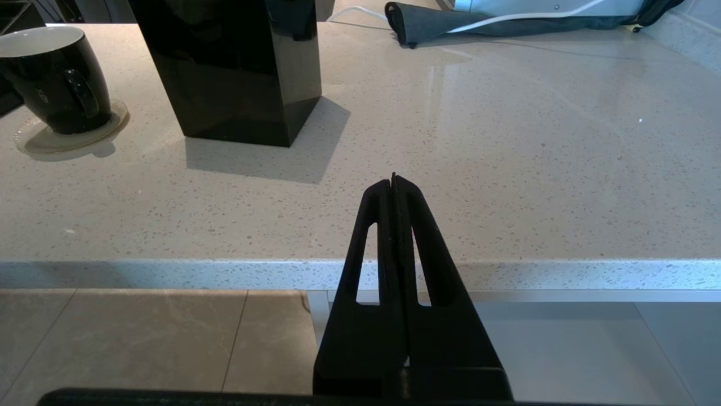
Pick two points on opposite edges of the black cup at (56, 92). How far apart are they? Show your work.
Actual span ~ 11.9 cm
Edge pixels: (40, 27), (67, 134)
Span in the image = sqrt((67 - 40)**2 + (134 - 27)**2) = 110 px
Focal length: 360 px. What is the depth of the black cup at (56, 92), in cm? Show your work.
Distance = focal length * actual span / span in the image = 360 * 11.9 / 110 = 38.9 cm
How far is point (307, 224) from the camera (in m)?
0.31
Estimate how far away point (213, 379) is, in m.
1.05
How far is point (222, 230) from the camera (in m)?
0.31
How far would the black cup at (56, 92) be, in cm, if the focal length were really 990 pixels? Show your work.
Distance = focal length * actual span / span in the image = 990 * 11.9 / 110 = 107.1 cm
